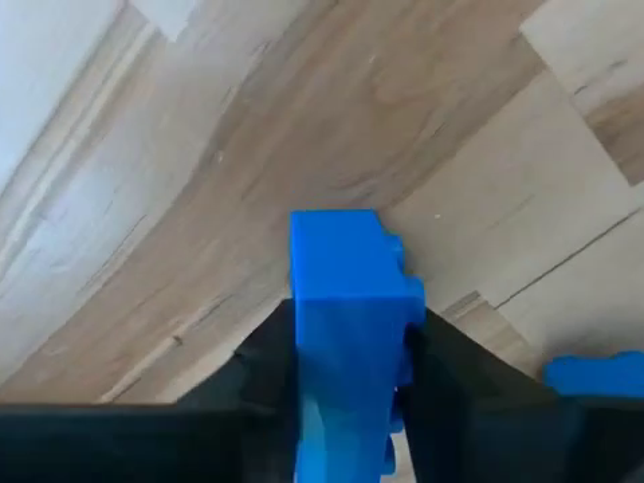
Query: Check which of the spot at (26, 238) and the spot at (448, 89) is farther from the camera.
Result: That would be the spot at (26, 238).
Query: distance from the spot at (604, 228) to the spot at (220, 224)?
Result: Somewhere around 8.8cm.
Query: How much is the distance from the spot at (448, 89) to the spot at (118, 83)?
Result: Approximately 6.6cm.
